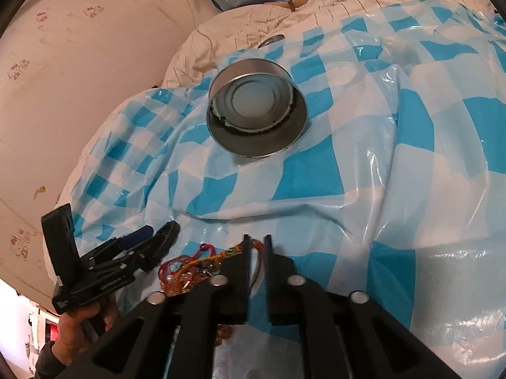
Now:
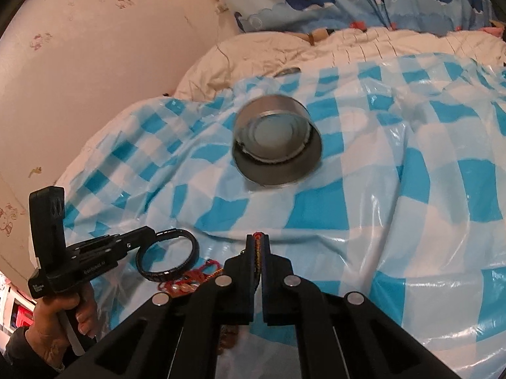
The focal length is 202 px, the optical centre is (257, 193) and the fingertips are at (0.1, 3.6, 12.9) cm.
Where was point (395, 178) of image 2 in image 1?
[392, 128]
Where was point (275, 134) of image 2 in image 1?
[257, 102]
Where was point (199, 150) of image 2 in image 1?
[187, 133]
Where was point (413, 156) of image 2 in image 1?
[409, 98]
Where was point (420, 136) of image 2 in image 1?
[415, 77]
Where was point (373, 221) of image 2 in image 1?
[372, 180]
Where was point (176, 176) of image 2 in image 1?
[169, 164]
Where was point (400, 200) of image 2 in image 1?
[398, 149]
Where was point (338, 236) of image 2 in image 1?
[332, 202]
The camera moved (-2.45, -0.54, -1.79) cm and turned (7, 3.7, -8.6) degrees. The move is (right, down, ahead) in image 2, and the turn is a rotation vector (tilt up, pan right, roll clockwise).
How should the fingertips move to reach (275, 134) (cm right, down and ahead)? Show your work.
Same point in image 1: (257, 102)
Lens distortion: small
Without the rotation = (257, 102) rotated by (-7, -3.7, 8.6) degrees = (255, 130)
Shift in x = 255 - 275 = -20 px
Pixels from centre = 255 - 257 = -2 px
Depth = (focal length · move right - pixels from centre · move ahead) / shift = (202 · (-2.45) - (-2) · (-1.79)) / (-20) = (-494.9 - 3.58) / (-20) = -498.48 / (-20) = 24.9 cm
Right of the camera ≈ 2.3 cm
Down from the camera ≈ -7.4 cm
From the fingertips = (right, down, depth) - fingertips = (2.3, -7.4, 24.9) - (0.1, 3.6, 12.9) = (2.2, -11.0, 12.0) cm
Between the fingers? no
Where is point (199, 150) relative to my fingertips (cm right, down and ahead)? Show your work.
Same point in image 1: (187, 133)
Lens distortion: too large to triangulate
Depth ≈ 34.8 cm
Right of the camera ≈ -10.6 cm
Down from the camera ≈ -7.8 cm
From the fingertips = (right, down, depth) - fingertips = (-10.6, -7.8, 34.8) - (0.1, 3.6, 12.9) = (-10.7, -11.4, 21.9) cm
Between the fingers? no
